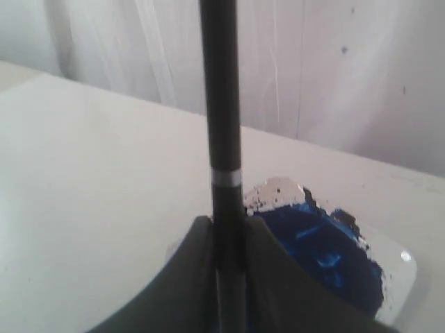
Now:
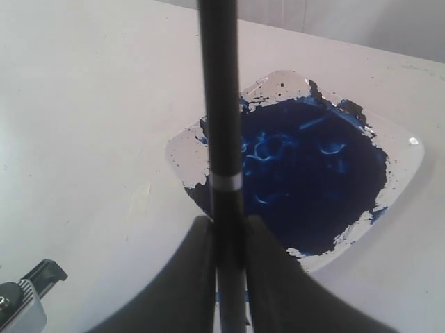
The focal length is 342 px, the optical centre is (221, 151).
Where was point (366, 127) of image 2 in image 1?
[359, 238]
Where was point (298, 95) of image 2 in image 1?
[294, 202]
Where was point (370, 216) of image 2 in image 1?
out of view
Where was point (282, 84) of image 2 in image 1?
[279, 190]
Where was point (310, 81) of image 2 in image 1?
[304, 189]
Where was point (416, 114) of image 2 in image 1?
[407, 226]
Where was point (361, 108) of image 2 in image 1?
[354, 219]
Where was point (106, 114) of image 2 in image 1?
[110, 213]
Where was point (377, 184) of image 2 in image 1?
[374, 301]
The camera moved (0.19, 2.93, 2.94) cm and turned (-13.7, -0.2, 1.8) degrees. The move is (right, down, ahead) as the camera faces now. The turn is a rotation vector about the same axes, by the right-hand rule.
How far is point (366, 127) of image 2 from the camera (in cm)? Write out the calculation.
Match in image 1: (359, 238)
Lens distortion: small
Without the rotation = (359, 238) rotated by (13.7, 0.2, -1.8) degrees = (358, 150)
Shift in y = 150 - 127 = 23 px
Pixels from centre = 150 - 151 = -1 px
Depth = (focal length * move down - pixels from centre * move ahead) / shift = (342 * 2.93 - (-1) * 2.94) / 23 = (1002.06 - (-2.94)) / 23 = 1005 / 23 = 43.7 cm
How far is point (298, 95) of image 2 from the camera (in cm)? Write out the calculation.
Match in image 1: (294, 202)
Lens distortion: small
Without the rotation = (294, 202) rotated by (13.7, 0.2, -1.8) degrees = (295, 117)
Shift in y = 117 - 95 = 22 px
Pixels from centre = 117 - 151 = -34 px
Depth = (focal length * move down - pixels from centre * move ahead) / shift = (342 * 2.93 - (-34) * 2.94) / 22 = (1002.06 - (-99.96)) / 22 = 1102.02 / 22 = 50.1 cm
